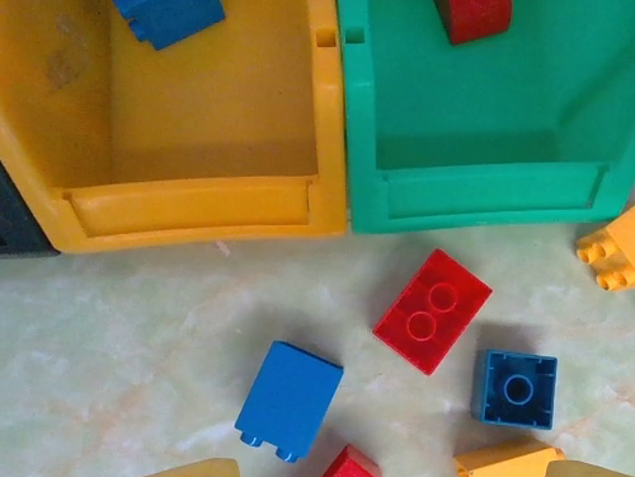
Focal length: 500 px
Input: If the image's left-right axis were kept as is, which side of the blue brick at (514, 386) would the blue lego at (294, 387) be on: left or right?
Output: Left.
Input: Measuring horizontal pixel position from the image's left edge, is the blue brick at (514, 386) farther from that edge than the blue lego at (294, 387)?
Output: Yes.
